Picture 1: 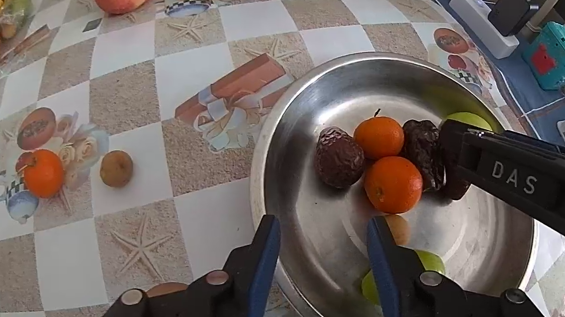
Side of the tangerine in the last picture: right.
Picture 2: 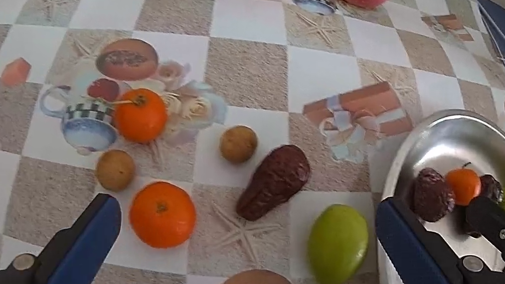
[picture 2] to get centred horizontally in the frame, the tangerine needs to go right.
